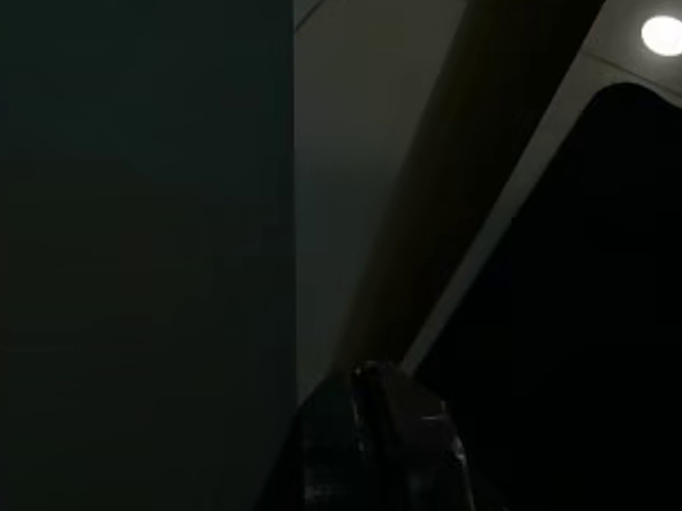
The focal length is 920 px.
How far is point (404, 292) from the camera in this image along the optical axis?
497 mm

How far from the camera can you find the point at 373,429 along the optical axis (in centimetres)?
8.6

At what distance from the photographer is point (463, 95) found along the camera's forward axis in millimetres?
396

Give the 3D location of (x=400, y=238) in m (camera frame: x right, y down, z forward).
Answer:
(0.029, -0.008, 0.473)

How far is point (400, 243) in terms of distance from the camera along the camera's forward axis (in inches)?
18.70

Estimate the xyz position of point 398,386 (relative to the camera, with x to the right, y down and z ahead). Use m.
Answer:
(0.006, 0.013, 0.094)

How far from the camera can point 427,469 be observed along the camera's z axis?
8.0 cm

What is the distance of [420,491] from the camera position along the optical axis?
0.077 m

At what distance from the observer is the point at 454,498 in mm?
78

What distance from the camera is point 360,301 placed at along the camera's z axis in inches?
21.20

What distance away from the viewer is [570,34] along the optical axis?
360 millimetres
